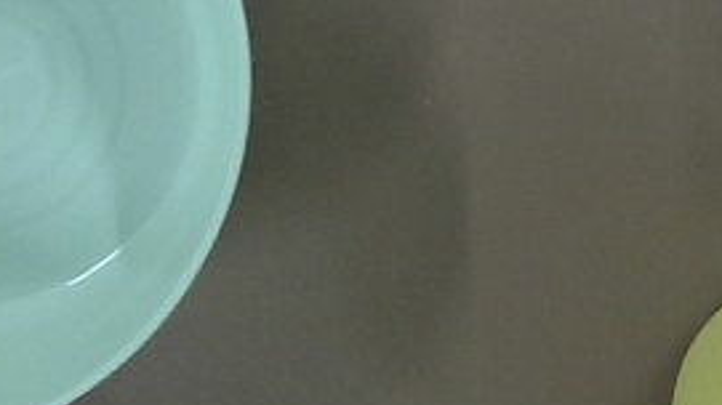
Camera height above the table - 25.1 cm.
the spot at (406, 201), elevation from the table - 0.0 cm.
